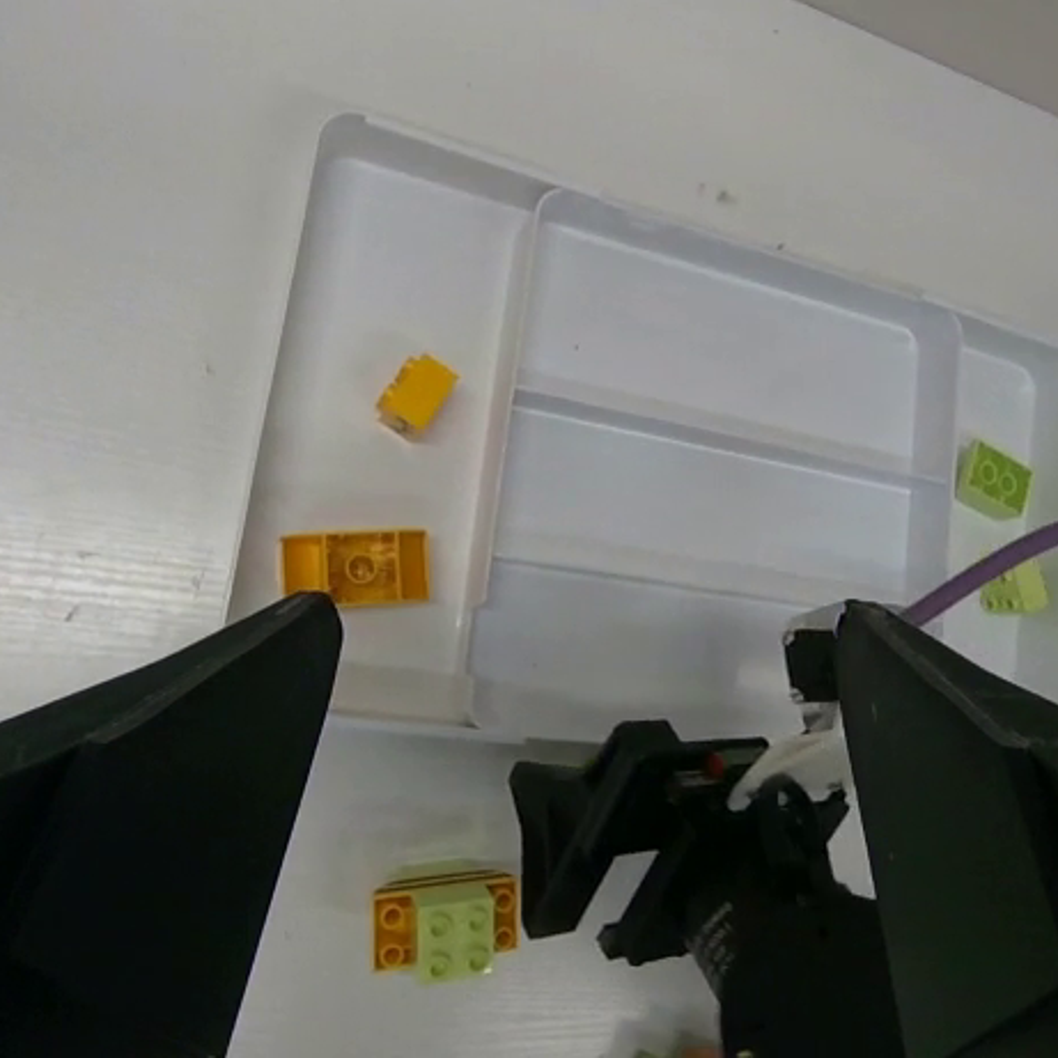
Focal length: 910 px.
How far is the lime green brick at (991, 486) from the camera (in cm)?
55.8
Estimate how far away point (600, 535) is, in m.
0.47
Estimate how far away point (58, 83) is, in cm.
39.2
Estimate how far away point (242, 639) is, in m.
0.12
